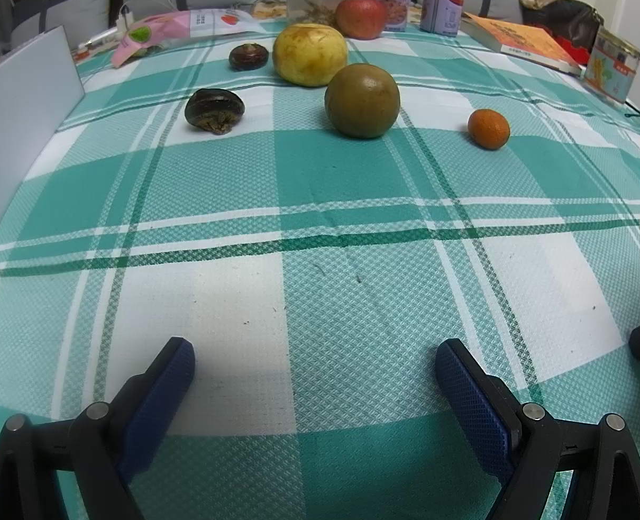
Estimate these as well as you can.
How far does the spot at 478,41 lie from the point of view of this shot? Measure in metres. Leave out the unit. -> 0.410
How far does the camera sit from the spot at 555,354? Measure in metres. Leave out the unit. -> 0.111
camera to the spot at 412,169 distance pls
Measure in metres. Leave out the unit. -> 0.179
